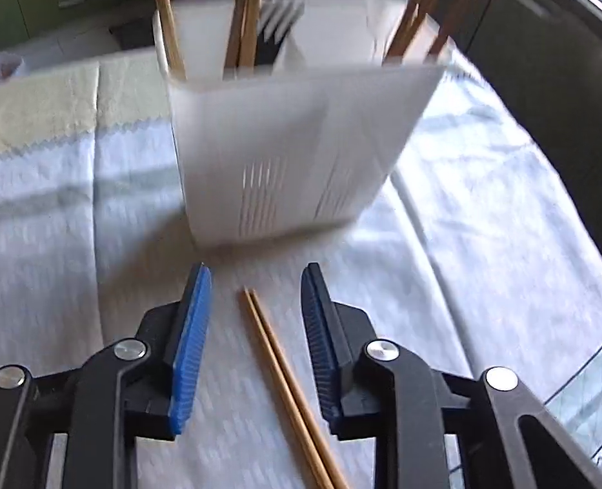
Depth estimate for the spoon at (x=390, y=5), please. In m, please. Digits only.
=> 0.191
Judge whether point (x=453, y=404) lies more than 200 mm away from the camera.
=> no
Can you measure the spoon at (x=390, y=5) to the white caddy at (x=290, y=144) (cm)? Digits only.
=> 10.2
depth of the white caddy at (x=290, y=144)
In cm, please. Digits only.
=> 18.9
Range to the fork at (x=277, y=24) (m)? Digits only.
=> 0.182
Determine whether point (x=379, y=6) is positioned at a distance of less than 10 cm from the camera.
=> no
